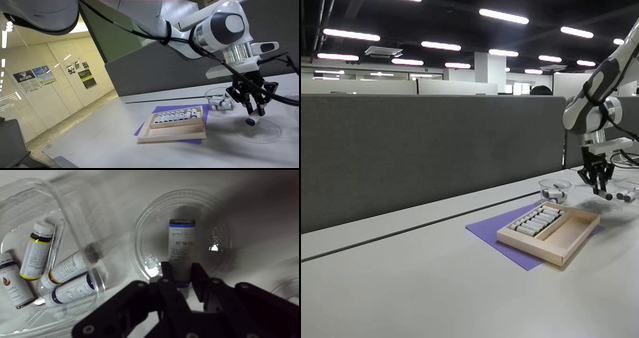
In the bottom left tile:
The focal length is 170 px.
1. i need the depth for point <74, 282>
The range from the camera to point <74, 282> is 22.2cm.
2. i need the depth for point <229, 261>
The range from the camera to point <229, 261> is 20.5cm.
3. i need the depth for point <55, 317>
The range from the camera to point <55, 317> is 25.4cm.
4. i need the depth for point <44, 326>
The range from the camera to point <44, 326> is 26.0cm.
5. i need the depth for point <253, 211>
The range from the camera to point <253, 211> is 19.0cm.
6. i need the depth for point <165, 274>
The range from the camera to point <165, 274> is 14.1cm.
